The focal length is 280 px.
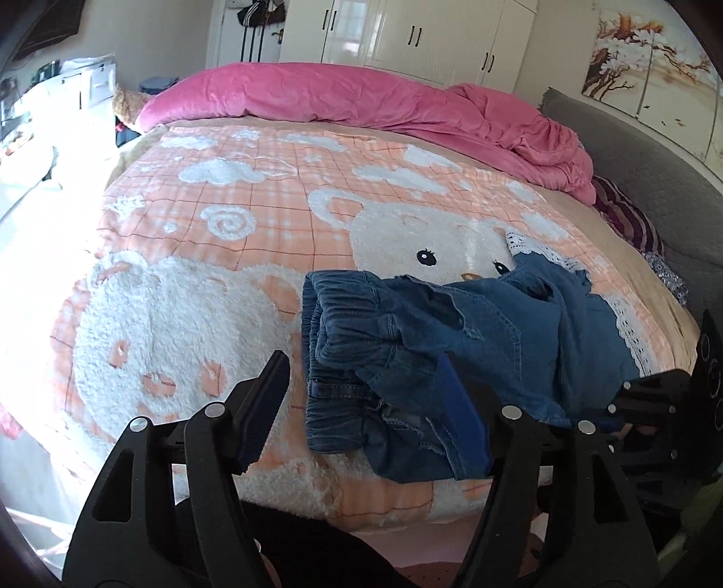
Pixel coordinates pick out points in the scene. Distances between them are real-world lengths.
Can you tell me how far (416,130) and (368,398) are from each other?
84.9 cm

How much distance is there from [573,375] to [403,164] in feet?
1.64

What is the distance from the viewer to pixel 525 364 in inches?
7.44

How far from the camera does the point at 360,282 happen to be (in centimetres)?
17.5

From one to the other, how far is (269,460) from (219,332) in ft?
0.33

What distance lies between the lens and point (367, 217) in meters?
0.36

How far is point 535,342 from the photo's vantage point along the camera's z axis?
202 millimetres

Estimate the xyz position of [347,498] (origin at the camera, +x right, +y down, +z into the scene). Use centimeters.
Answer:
(-0.9, 13.8, 14.5)

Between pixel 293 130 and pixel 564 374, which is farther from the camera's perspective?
pixel 293 130

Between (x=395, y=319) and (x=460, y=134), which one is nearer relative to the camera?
(x=395, y=319)

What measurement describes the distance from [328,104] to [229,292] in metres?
0.72

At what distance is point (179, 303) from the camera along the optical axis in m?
0.20

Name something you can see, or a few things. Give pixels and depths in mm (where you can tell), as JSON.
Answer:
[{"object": "grey headboard", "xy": [654, 172]}, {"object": "pink duvet", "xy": [361, 99], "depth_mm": 710}, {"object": "white bear", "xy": [203, 324], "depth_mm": 193}, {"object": "blue denim pants", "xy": [475, 326]}]

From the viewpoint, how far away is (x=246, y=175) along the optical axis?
0.37 metres

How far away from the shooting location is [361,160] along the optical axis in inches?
20.12

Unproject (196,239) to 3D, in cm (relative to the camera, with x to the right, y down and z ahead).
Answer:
(-18.1, -5.5, 26.5)

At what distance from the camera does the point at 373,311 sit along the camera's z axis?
0.16 m

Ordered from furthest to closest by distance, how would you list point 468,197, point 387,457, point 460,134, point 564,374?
point 460,134, point 468,197, point 564,374, point 387,457
